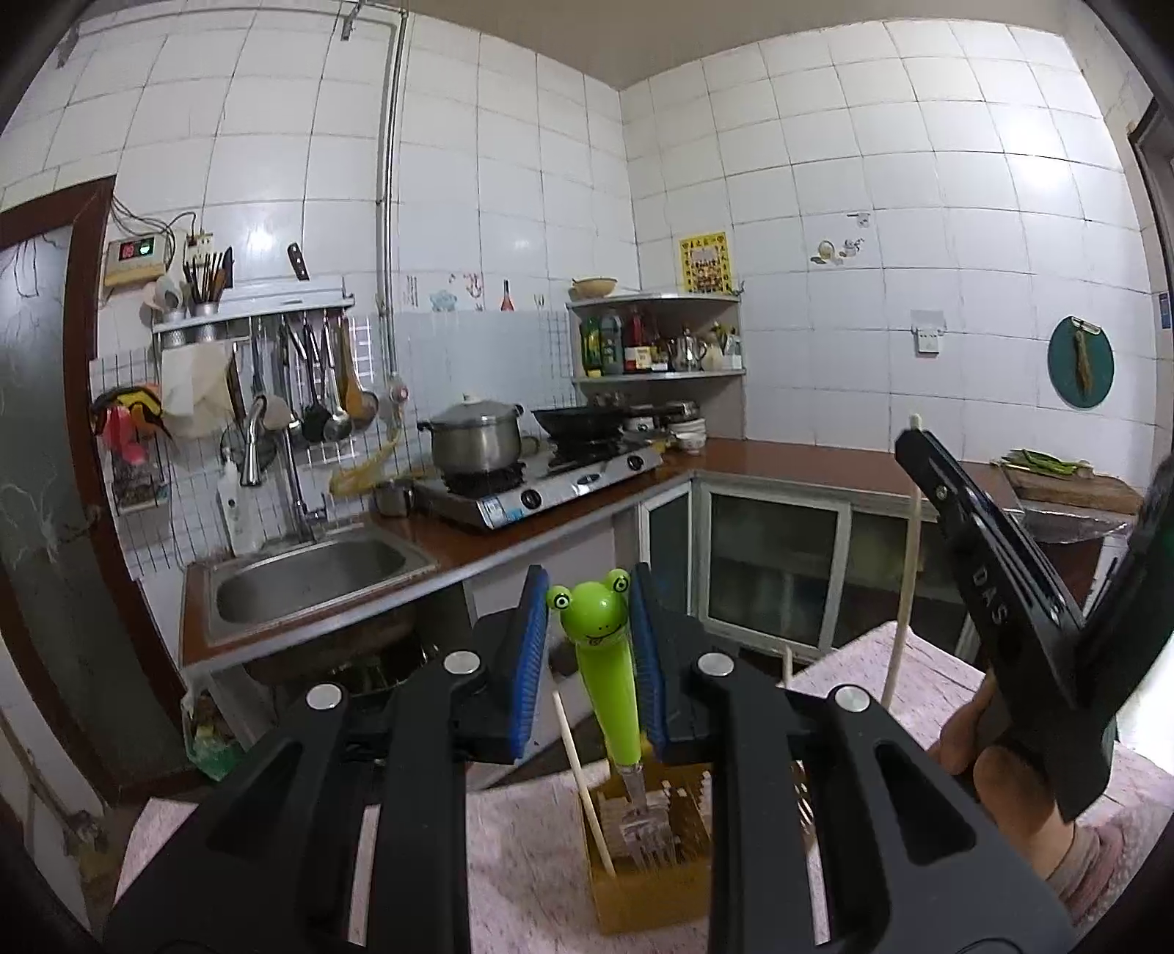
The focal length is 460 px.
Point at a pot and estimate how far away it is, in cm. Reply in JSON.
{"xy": [475, 435], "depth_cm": 112.0}
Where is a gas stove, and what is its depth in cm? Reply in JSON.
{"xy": [564, 475], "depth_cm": 120.4}
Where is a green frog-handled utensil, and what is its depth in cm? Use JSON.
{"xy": [593, 610], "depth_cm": 11.4}
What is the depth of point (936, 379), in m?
1.327
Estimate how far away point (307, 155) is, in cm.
94.5
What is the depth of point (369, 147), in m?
1.088
